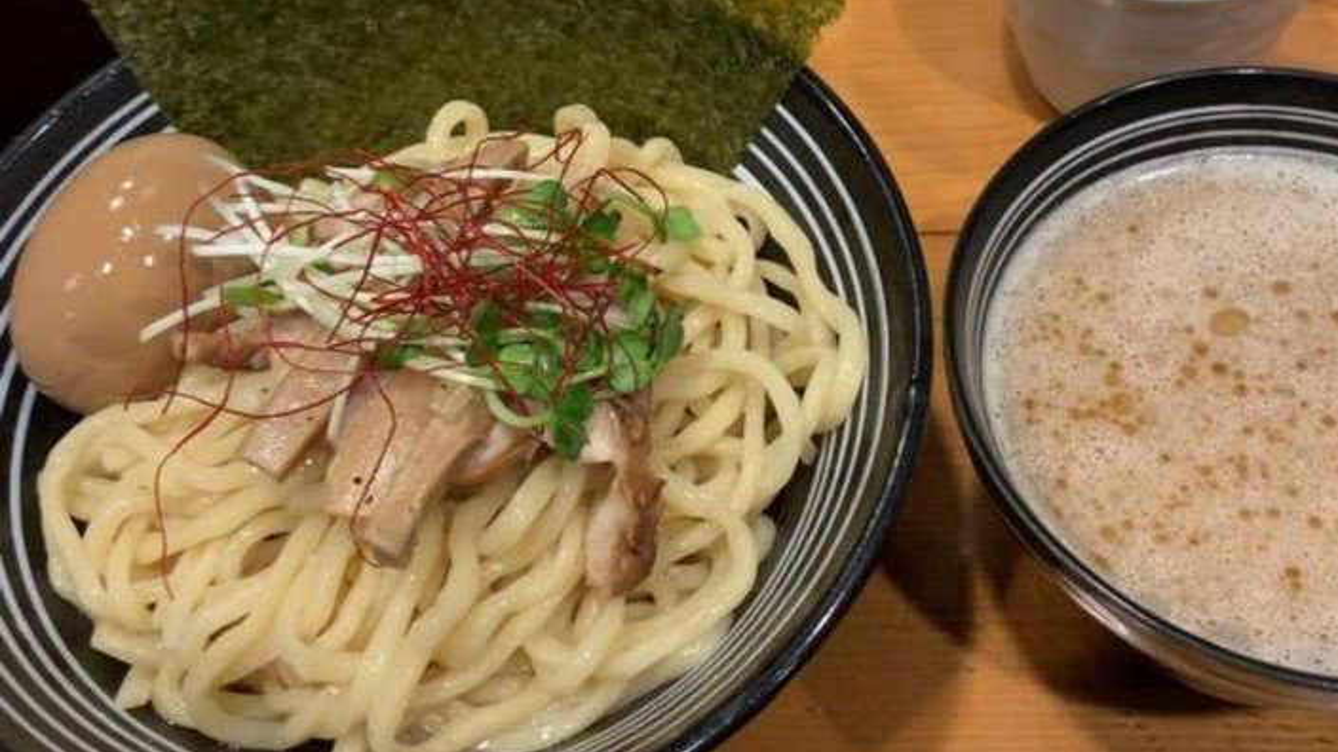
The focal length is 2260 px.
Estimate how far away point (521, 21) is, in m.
0.47
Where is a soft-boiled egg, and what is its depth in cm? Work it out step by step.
Position in the image: (113, 270)
Endpoints: (56, 399), (173, 133)
Apparent span = √((173 - 56)² + (399 - 133)²) = 291 px
True span ≈ 5.6 cm
Distance from the camera = focal length × true span / apparent span = 2260 × 5.6 / 291 = 43.5 cm
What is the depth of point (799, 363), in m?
0.44
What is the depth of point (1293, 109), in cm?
44.5
